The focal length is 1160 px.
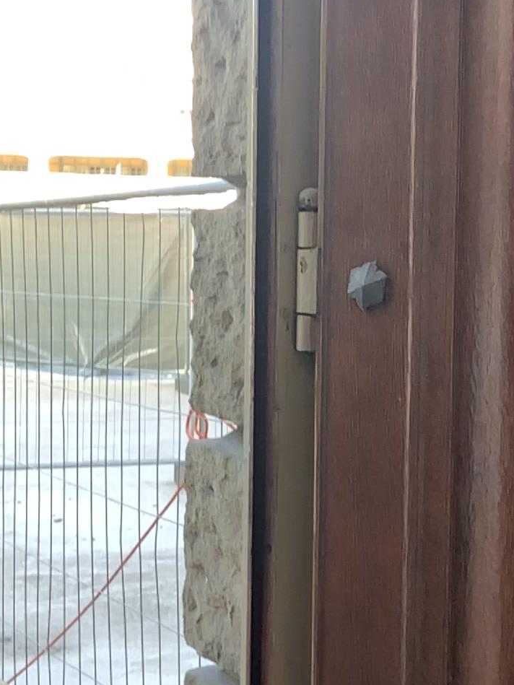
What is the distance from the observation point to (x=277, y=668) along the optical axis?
5.60ft

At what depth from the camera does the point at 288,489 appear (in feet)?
5.48

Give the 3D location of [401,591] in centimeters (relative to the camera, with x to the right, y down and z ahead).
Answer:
(19, 33, 155)

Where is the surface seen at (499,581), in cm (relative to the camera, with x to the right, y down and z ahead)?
(30, 30, 144)

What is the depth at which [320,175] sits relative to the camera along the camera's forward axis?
1.58 m

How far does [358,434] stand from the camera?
1.57 m

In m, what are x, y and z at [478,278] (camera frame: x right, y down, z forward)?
(0.28, -0.08, 1.45)

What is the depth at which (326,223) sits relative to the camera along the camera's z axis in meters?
1.58

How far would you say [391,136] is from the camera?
1507mm

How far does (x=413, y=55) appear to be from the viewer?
1.48 m

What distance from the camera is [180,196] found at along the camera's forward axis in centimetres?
250

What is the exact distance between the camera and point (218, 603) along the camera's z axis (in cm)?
245
